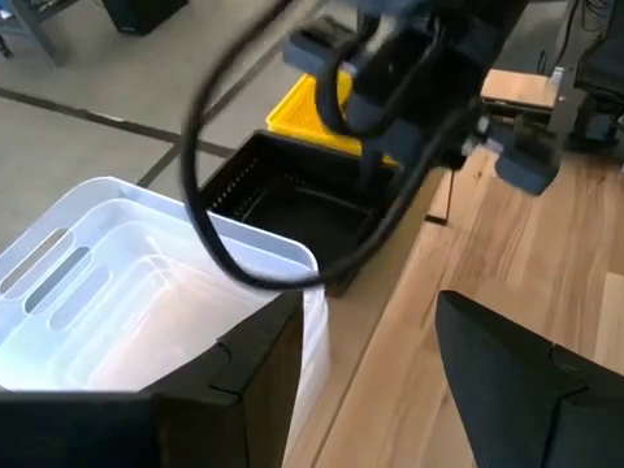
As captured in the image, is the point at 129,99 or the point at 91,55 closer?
the point at 129,99

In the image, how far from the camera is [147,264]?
36.1 centimetres

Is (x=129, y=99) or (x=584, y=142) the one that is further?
(x=129, y=99)

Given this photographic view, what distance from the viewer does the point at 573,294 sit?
0.470 metres

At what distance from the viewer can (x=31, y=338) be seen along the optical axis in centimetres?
29.8

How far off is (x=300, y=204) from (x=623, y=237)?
41.1 centimetres

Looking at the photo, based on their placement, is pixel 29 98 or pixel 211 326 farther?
pixel 29 98

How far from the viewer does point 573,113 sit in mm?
603

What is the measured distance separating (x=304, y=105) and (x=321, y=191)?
93 mm

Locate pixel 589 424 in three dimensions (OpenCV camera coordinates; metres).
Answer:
(0.035, 0.024, 0.051)

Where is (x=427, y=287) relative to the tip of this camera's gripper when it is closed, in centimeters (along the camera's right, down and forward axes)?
(12.5, 4.7, 40.3)

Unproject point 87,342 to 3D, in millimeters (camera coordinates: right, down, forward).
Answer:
(-174, 85, 336)

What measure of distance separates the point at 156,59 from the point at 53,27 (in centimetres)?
126.6

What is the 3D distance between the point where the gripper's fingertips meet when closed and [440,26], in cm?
20.1

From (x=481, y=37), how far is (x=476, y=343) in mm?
225

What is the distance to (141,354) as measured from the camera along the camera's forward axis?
0.350 m

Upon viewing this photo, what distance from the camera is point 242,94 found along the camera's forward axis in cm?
256.0

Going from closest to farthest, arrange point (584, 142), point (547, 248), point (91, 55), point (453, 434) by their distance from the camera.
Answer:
point (453, 434) → point (547, 248) → point (584, 142) → point (91, 55)

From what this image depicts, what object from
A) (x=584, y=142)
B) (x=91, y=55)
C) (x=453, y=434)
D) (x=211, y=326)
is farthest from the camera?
(x=91, y=55)

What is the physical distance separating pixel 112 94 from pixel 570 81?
2.721m

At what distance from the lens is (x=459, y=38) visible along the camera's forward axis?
0.807 ft

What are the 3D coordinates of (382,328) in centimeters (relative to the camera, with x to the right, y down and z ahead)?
(8.4, 11.1, 49.0)

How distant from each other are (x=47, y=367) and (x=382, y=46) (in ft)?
1.033

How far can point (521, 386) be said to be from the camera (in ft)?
0.214

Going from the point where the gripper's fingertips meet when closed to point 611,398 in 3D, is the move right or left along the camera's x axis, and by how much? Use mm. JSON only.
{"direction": "right", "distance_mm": 24}

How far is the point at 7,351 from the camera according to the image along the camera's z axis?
28.4 centimetres

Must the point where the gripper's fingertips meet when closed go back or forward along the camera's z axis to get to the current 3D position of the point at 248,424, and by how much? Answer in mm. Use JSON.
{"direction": "back", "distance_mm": 48}
